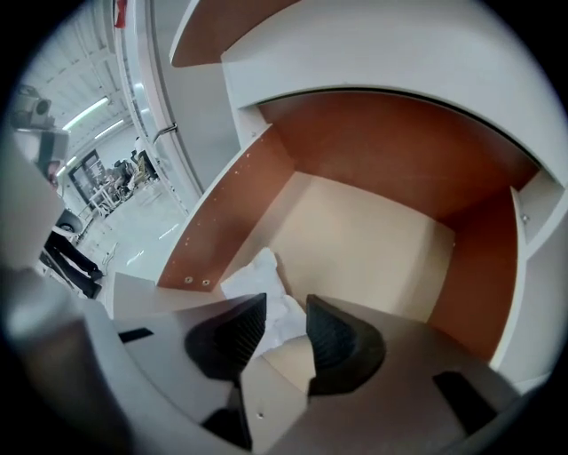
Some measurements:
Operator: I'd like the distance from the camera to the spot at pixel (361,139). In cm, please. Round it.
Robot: 11 centimeters
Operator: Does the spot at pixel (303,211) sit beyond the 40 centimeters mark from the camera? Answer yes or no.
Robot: no
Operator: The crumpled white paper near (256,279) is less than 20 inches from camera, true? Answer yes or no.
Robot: yes
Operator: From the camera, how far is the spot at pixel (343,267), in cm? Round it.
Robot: 15 centimeters
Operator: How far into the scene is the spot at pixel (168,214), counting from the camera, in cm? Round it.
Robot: 132 centimeters
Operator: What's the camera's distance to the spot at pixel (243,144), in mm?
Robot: 164 millimeters
